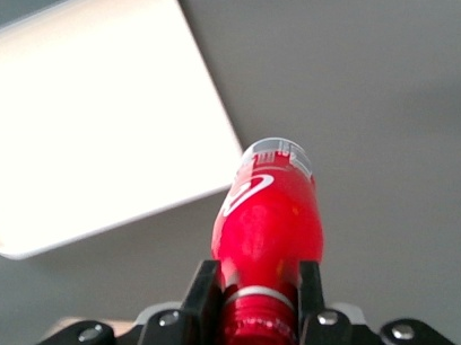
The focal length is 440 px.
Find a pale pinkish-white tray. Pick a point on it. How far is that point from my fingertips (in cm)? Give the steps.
Where the fingertips would meet: pixel (253, 285), depth ≈ 15.5 cm
Pale pinkish-white tray: pixel (62, 124), depth ≈ 49.5 cm
Ahead = object depth - fingertip depth = 49.5 - 15.5 = 34.0 cm
Right of the fingertips ≈ -23.9 cm
Down from the fingertips ≈ -6.6 cm
Distance = √(ahead² + right² + down²) = √(34.0² + (-23.9)² + (-6.6)²) = 42.1 cm
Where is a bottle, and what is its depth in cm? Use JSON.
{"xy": [266, 224], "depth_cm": 15.4}
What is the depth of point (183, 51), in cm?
46.6
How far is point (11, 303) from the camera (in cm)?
56.5
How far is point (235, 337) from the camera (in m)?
0.114
